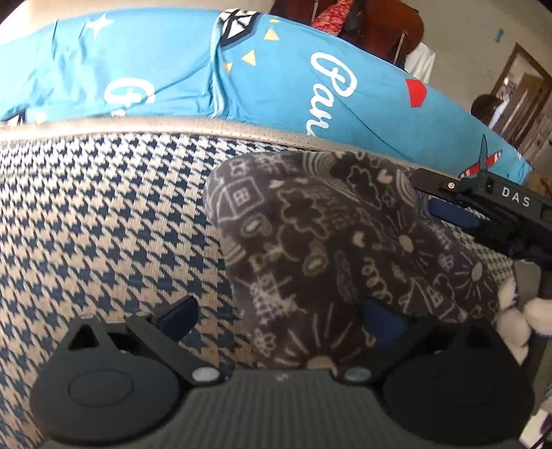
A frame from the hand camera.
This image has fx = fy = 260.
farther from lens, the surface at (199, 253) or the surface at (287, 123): surface at (287, 123)
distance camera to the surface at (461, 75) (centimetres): 205.4
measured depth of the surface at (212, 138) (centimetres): 30.2
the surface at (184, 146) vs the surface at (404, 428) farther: surface at (184, 146)
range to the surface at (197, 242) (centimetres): 21.4
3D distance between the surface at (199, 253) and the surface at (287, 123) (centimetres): 24.1
